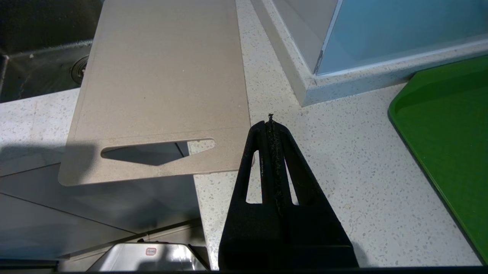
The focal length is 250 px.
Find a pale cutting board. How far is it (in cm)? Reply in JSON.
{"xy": [163, 95], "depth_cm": 36.0}
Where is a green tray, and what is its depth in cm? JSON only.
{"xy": [437, 110], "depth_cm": 34.4}
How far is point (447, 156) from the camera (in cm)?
31.2
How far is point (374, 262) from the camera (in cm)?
25.4
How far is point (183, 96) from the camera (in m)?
0.36
